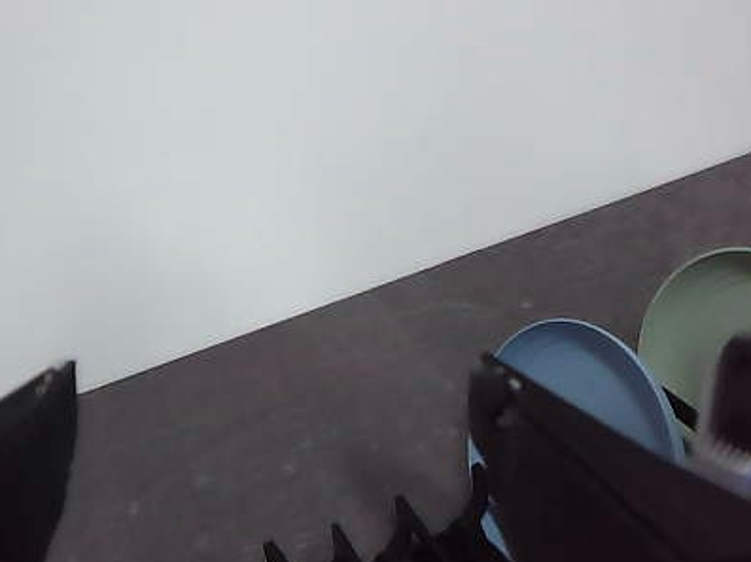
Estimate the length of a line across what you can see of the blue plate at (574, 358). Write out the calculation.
Physical size ≈ 12.8 cm
Edge pixels: (524, 328), (676, 421)
Size in pixels = sqrt((676 - 524)^2 + (421 - 328)^2) = 178 px
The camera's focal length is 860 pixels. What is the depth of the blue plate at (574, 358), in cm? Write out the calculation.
Depth = focal length * physical size / size in pixels = 860 * 12.8 / 178 = 61.8 cm
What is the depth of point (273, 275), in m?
0.975
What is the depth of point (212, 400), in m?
0.889
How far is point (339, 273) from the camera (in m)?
1.002
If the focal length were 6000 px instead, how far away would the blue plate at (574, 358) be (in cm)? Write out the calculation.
Depth = focal length * physical size / size in pixels = 6000 * 12.8 / 178 = 431.5 cm
